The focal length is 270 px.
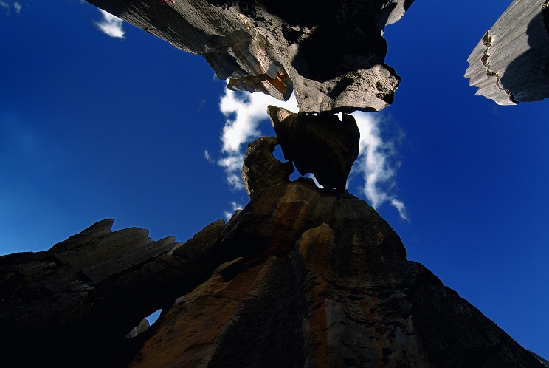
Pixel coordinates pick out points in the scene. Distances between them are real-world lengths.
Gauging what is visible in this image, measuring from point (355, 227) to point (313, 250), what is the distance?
2.07 meters

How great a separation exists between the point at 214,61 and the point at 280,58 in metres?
2.57

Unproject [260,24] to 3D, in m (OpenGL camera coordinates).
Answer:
(-0.35, 3.98, -6.74)

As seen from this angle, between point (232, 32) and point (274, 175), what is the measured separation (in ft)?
18.6

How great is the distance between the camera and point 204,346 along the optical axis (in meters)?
4.11

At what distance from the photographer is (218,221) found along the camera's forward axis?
928cm

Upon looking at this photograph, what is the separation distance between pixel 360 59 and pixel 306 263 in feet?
18.1

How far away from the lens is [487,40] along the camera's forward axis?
11.5 metres

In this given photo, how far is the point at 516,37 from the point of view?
9.38 m

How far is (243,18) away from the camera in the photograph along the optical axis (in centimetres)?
744

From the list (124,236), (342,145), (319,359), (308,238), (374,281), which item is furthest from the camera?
(342,145)

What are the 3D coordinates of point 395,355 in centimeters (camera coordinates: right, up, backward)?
(158, -221, -354)

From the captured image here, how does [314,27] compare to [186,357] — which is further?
[314,27]

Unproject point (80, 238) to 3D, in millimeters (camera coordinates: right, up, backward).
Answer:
(-6172, -1718, -8744)

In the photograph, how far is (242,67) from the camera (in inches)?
394

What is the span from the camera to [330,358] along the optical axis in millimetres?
3199

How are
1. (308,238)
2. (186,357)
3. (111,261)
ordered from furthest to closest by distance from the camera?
1. (111,261)
2. (308,238)
3. (186,357)

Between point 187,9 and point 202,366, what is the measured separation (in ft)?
26.0

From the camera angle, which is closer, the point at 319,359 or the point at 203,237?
the point at 319,359

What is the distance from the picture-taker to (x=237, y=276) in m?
6.19

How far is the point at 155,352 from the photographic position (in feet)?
15.3

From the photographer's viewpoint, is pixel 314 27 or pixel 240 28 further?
pixel 240 28

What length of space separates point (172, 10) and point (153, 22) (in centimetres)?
101
